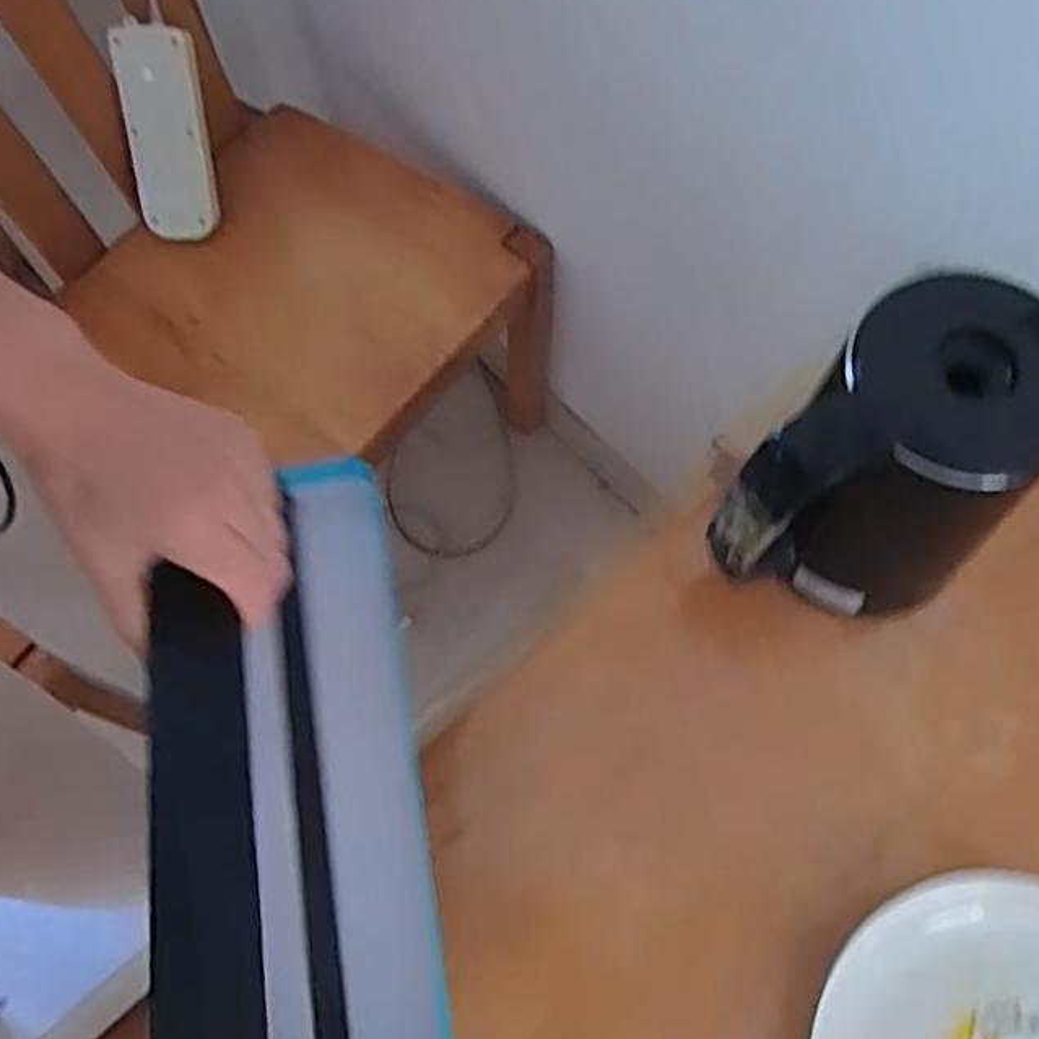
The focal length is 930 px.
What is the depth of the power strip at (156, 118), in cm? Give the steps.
Endpoints: (148, 22), (185, 242)
Physical span ≈ 23.7 cm
Apparent span = √((185 − 148)² + (242 − 22)²) = 223 px
Depth = focal length × physical span / apparent span = 930 × 23.7 / 223 = 98.8 cm
